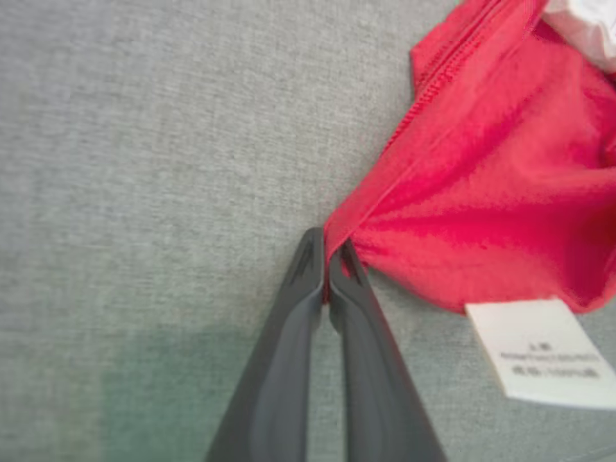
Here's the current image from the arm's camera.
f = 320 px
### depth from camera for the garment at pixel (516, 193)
12 cm.

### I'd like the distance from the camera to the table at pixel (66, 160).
8 cm.

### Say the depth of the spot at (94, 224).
8 cm.

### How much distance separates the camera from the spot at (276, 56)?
11 cm.

